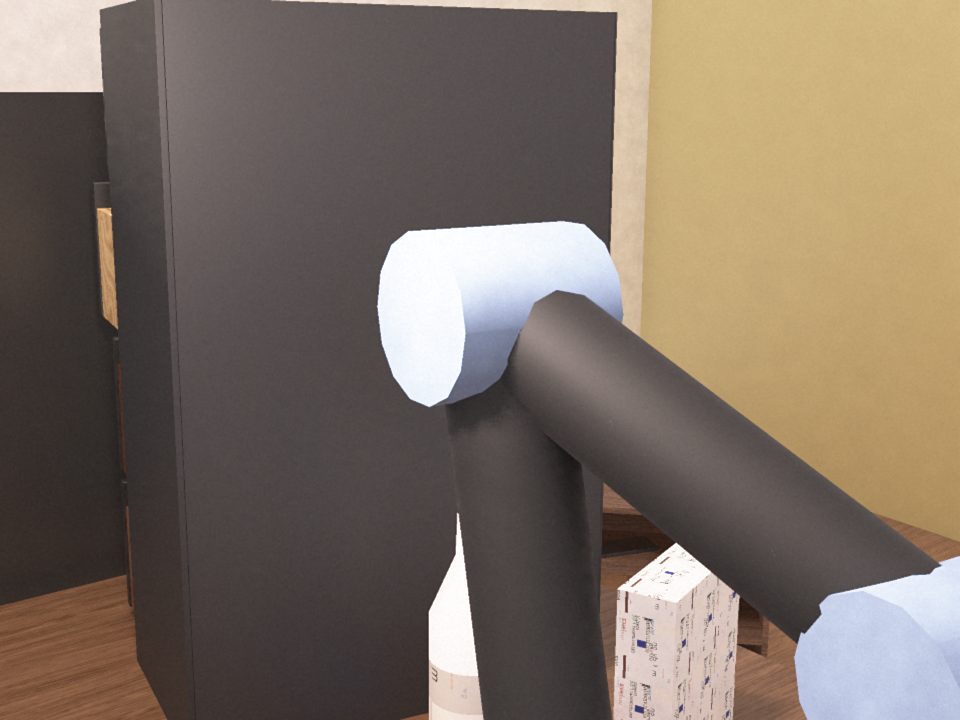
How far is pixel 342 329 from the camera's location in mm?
1118

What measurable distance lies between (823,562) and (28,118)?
113.0 centimetres

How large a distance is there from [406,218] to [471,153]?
0.086 metres

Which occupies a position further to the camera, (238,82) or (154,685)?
(154,685)

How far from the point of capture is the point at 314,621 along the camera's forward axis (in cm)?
116.4

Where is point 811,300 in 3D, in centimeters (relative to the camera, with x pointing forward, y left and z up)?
(466.5, -123.7, 22.2)

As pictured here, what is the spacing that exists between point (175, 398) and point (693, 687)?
0.517 metres

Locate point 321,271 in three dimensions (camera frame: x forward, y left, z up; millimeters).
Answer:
(1098, 139, 78)

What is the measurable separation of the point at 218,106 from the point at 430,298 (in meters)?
0.372

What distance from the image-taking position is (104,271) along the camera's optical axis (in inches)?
55.64

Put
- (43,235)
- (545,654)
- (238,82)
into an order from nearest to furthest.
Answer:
1. (545,654)
2. (238,82)
3. (43,235)

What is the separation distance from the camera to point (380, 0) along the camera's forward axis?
4417mm

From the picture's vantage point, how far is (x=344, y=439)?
3.742 ft

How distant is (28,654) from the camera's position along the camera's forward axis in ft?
4.465

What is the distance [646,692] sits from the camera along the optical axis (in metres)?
1.072

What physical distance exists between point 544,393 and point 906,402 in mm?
3920

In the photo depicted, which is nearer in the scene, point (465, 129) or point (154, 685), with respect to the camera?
point (465, 129)

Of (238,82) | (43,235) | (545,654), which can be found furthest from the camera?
(43,235)

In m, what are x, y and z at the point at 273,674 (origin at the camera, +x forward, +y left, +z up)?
(1.156, 0.191, -0.291)

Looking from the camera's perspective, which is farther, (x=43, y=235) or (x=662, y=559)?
(x=43, y=235)

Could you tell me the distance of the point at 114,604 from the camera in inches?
58.73

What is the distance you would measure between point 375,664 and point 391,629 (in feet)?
0.121

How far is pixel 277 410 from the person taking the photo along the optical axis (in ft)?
3.628
